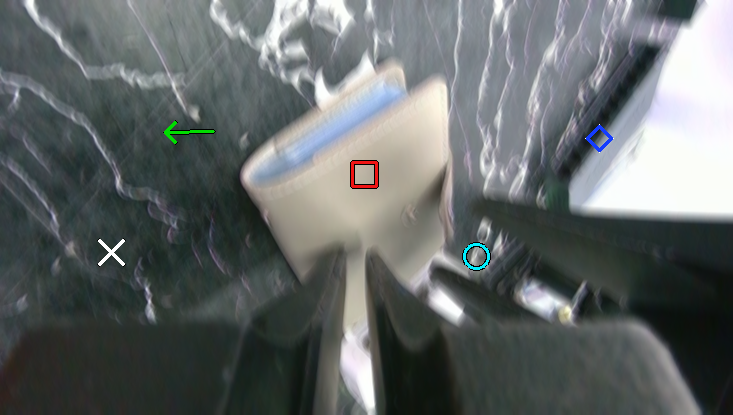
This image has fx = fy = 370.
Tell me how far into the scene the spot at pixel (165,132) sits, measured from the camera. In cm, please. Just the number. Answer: 9.9
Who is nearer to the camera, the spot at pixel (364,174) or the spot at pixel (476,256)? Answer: spot at pixel (364,174)
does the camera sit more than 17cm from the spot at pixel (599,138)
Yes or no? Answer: yes
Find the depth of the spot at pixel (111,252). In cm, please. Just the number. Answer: 10.4
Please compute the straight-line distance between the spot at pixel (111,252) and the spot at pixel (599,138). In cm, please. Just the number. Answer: 36.7
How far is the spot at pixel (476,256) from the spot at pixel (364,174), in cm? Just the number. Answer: 22.0
